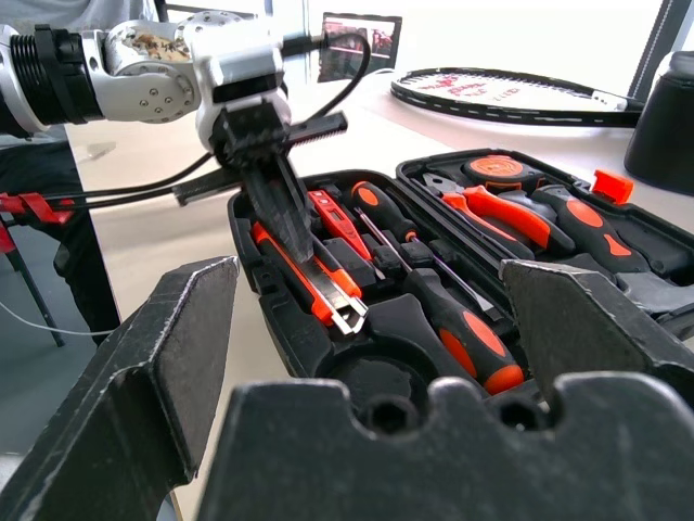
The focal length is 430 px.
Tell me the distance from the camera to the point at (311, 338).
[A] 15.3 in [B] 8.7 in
[B] 8.7 in
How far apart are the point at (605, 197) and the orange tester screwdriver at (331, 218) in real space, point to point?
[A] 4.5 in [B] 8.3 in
[B] 8.3 in
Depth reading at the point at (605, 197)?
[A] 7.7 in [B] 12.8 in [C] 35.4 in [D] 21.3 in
[B] 12.8 in
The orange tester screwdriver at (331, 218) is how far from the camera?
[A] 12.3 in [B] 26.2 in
[A] 12.3 in
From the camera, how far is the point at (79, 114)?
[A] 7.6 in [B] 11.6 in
[B] 11.6 in
